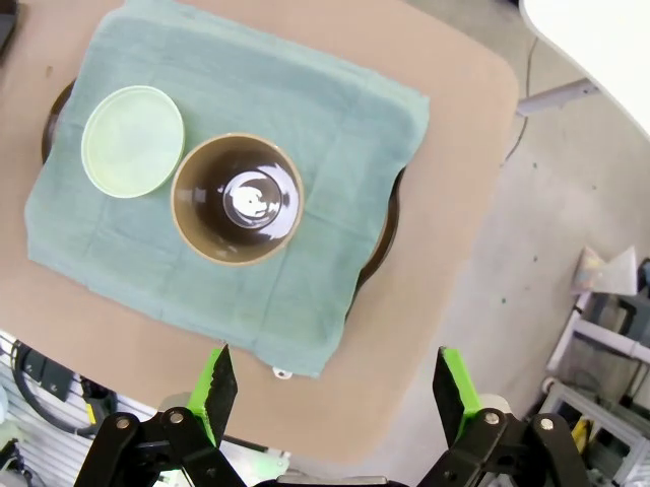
> How far off is the surface at (126, 130) from whoever took this picture?
Approx. 32cm.
> How far off is the surface at (69, 270) from whoever took this picture?
Approx. 36cm.
> How far off is the surface at (319, 338) from whoever took this picture?
Approx. 40cm.
> How far off is the surface at (554, 188) from whoever took this picture?
Approx. 145cm.
> How far off is the surface at (596, 451) from whoever took this picture?
Approx. 132cm.
> How far off is the surface at (70, 413) from whoever took this picture?
Approx. 53cm.
> How far from the camera would you say the surface at (480, 315) is?
Approx. 148cm.
> How far off is the surface at (319, 338) from the surface at (126, 130)?
Approx. 30cm.
